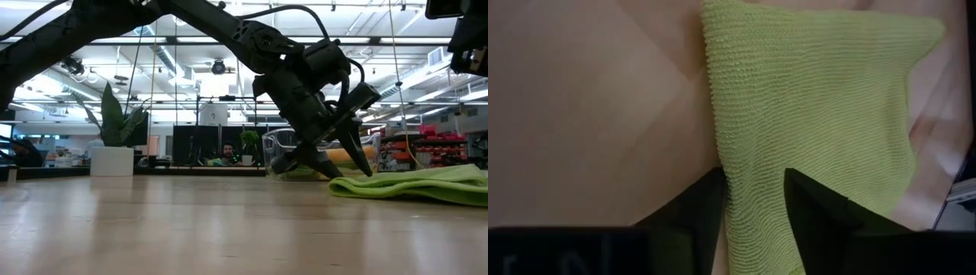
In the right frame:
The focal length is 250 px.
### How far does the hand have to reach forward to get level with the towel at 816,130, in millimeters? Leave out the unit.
34

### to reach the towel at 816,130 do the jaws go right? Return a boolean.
true

